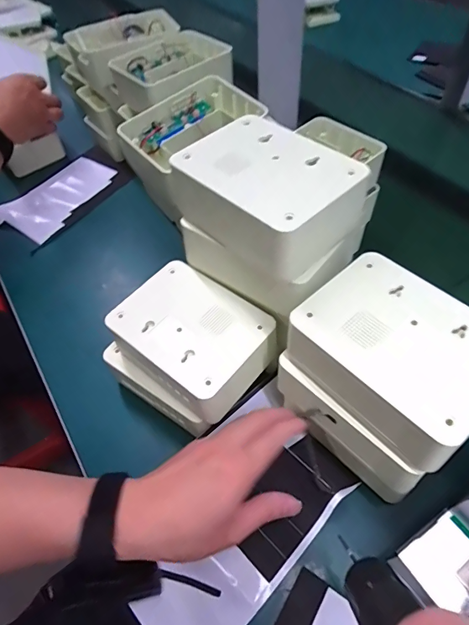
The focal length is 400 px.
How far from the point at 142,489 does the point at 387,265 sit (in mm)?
256

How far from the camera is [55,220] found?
2.099ft

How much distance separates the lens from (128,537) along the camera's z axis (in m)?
0.27

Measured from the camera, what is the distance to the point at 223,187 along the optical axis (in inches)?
12.86

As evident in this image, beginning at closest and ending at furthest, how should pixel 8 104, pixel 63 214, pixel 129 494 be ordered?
pixel 129 494
pixel 8 104
pixel 63 214

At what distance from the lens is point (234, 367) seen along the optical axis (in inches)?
13.45

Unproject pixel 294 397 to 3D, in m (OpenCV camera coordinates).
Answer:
(0.061, 0.087, 0.409)

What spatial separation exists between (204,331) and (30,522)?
0.633ft

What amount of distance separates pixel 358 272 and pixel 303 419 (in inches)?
5.53

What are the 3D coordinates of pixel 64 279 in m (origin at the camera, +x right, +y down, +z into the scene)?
(-0.266, -0.052, 0.625)

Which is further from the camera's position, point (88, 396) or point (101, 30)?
point (88, 396)

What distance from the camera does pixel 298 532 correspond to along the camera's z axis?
361 millimetres

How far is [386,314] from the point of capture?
29.6 cm

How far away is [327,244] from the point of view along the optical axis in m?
0.32

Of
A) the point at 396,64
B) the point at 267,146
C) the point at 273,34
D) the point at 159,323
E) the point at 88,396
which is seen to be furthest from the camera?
the point at 396,64

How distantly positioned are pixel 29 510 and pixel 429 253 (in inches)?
20.73

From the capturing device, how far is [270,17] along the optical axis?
1.452 feet

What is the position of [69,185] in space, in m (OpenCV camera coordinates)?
(-0.290, -0.224, 0.702)

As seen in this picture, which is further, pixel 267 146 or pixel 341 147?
pixel 341 147

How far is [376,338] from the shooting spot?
28.7 centimetres

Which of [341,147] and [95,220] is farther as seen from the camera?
[95,220]

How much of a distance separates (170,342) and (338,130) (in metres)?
0.33

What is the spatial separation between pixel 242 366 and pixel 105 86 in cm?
51.7
